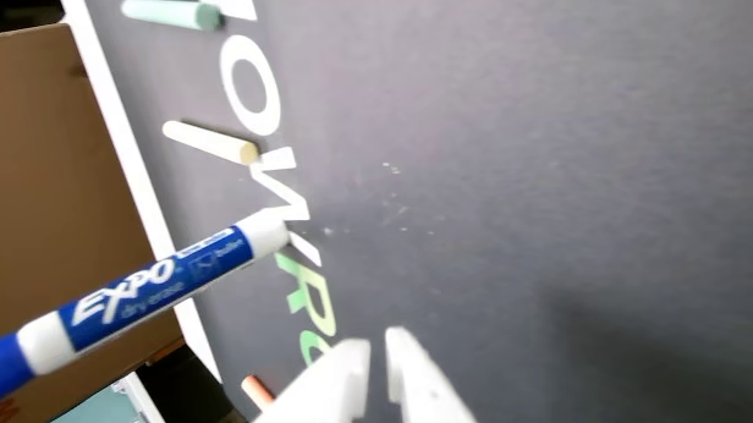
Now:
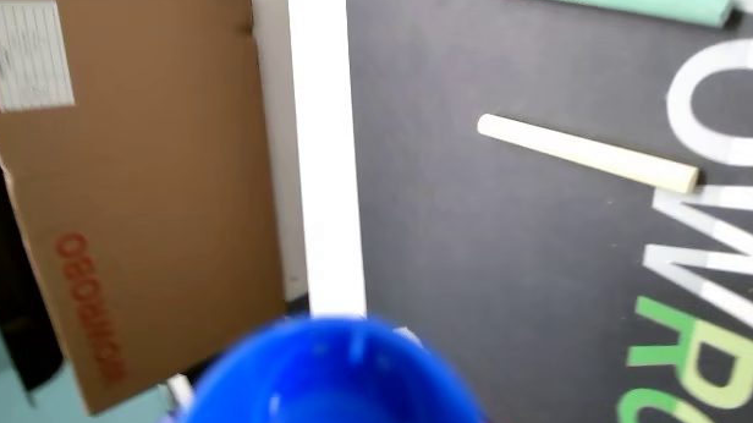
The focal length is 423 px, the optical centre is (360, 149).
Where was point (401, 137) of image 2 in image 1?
[156, 150]
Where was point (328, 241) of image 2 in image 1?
[164, 256]
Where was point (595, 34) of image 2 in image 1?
[187, 46]
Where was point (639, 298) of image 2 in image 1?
[275, 255]
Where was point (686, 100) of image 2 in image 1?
[232, 89]
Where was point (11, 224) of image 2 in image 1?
out of view
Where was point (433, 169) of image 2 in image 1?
[176, 174]
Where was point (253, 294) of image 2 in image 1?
hidden
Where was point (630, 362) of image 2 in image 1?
[291, 310]
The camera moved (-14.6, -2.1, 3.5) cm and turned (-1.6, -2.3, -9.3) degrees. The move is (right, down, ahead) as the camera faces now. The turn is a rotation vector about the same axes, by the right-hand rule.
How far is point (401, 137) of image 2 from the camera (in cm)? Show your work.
In image 1: (156, 150)
Lens distortion: small
Without the rotation = (156, 150) rotated by (1.6, 2.3, 9.3) degrees = (180, 107)
Parallax in x = 180 − 401 = -221 px
Pixels from centre = 180 − 360 = -180 px
Depth = (focal length × move right − pixels from centre × move ahead) ÷ parallax = (423 × (-14.6) − (-180) × 3.5) ÷ (-221) = (-6175.8 − (-630)) ÷ (-221) = -5545.8 ÷ (-221) = 25.1 cm
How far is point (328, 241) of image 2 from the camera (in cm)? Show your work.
In image 1: (164, 256)
Lens distortion: small
Without the rotation = (164, 256) rotated by (1.6, 2.3, 9.3) degrees = (172, 211)
Parallax in x = 172 − 328 = -156 px
Pixels from centre = 172 − 360 = -188 px
Depth = (focal length × move right − pixels from centre × move ahead) ÷ parallax = (423 × (-14.6) − (-188) × 3.5) ÷ (-156) = (-6175.8 − (-658)) ÷ (-156) = -5517.8 ÷ (-156) = 35.4 cm
